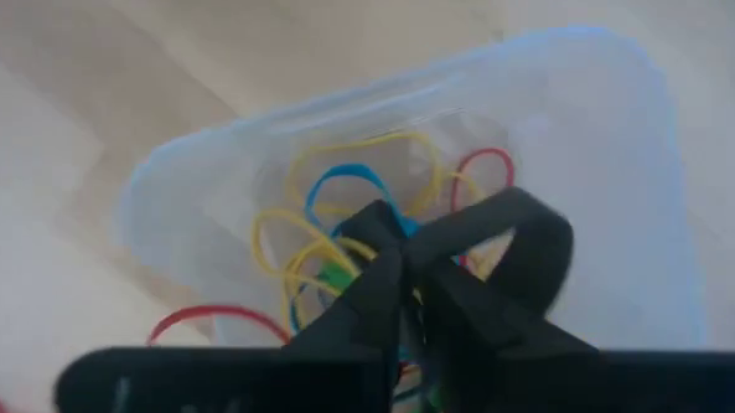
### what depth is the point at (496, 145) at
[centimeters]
That's 17.6 cm.

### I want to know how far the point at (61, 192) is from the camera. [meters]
Close to 0.181 m.

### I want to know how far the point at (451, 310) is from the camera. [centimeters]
Looks like 7.7 cm.

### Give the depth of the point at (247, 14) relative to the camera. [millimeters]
Close to 169 mm.

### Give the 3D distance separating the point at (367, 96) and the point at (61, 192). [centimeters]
I get 14.5 cm.

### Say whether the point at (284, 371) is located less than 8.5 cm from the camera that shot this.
yes

